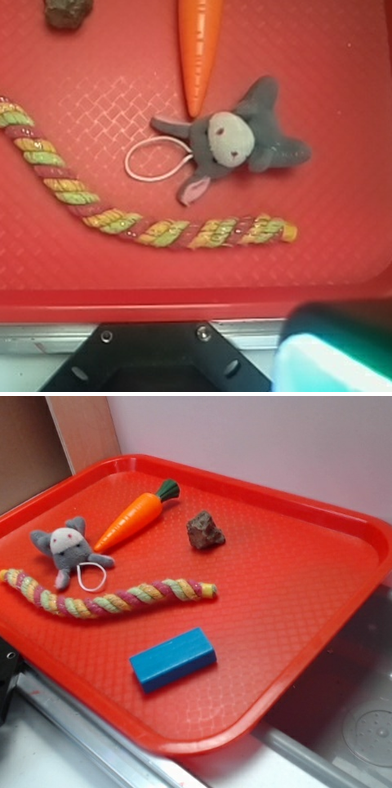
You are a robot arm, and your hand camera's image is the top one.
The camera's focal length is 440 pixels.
Input: Depth of the rock near column 65, row 0 from the viewer in centimetres? Number only.
Output: 28.0
Input: Depth of pixel column 203, row 22 from the viewer in centimetres? Number only.
Output: 29.4
Input: Depth of pixel column 140, row 308 from the viewer in centimetres? Number only.
Output: 27.2
Input: Depth of pixel column 324, row 208 from the viewer in centimetres? Number only.
Output: 31.4
Input: Depth of pixel column 342, row 159 from the viewer in centimetres? Number only.
Output: 31.9
